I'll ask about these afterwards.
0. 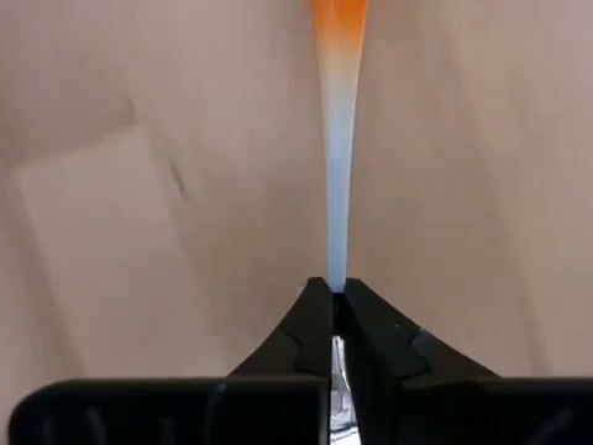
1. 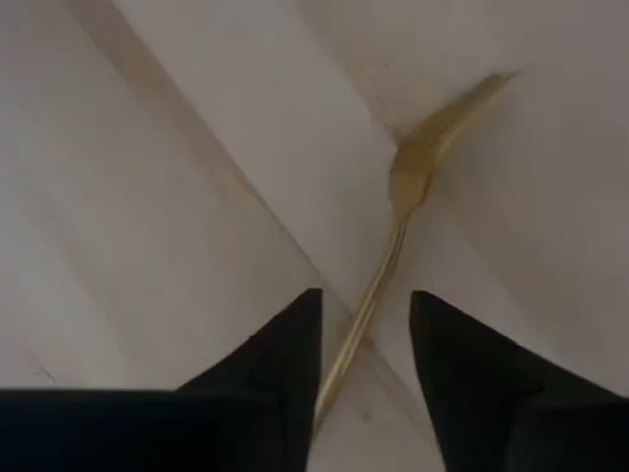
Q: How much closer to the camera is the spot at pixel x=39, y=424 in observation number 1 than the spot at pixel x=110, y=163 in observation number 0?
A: 8.2 cm
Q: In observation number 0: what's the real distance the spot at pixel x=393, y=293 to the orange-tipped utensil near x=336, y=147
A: around 4.6 cm
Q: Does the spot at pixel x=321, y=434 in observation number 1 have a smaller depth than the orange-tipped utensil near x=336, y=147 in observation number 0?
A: no
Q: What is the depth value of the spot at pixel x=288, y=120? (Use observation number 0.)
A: around 11.5 cm
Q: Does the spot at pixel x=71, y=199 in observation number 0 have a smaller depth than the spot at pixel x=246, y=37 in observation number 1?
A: yes
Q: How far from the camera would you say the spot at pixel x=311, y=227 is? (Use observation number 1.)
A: around 14.7 cm
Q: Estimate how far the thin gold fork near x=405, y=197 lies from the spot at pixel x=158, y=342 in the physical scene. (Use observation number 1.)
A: around 10.4 cm
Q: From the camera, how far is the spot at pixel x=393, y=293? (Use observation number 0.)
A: around 11.8 cm
